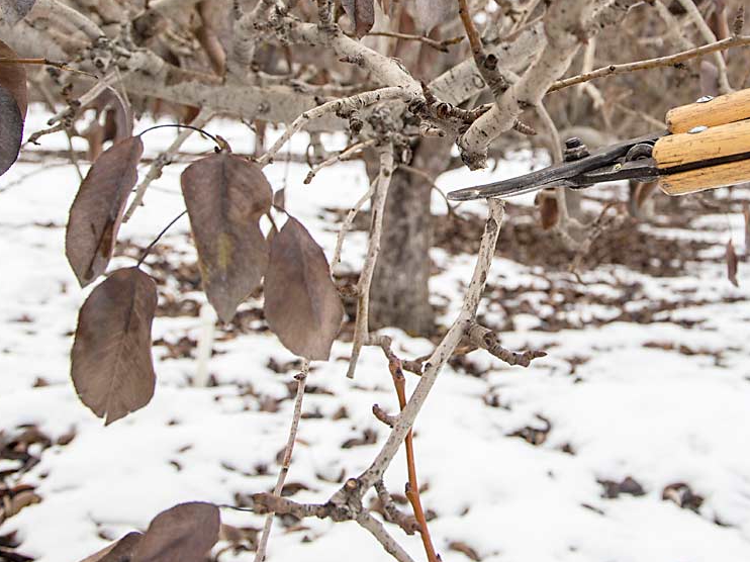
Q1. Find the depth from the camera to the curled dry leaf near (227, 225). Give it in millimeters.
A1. 376mm

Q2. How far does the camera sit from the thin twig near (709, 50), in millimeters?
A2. 485mm

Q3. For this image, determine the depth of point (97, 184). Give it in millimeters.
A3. 406mm

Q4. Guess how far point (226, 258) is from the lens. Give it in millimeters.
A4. 376mm

